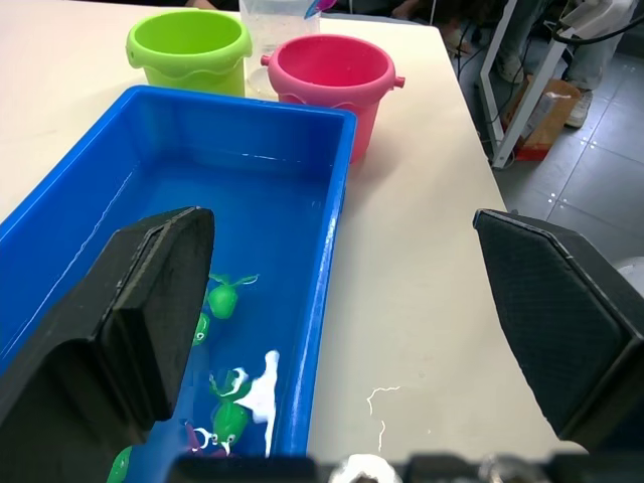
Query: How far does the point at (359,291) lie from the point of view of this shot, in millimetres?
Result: The depth is 275 mm.
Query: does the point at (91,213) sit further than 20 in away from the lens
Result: no
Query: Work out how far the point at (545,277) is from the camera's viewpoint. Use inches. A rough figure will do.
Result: That's 3 in.
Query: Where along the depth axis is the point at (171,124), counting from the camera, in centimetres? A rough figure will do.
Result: It's about 33 cm away.
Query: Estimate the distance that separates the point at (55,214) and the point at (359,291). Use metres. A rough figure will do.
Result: Around 0.20 m, point to point.
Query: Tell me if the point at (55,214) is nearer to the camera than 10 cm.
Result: no
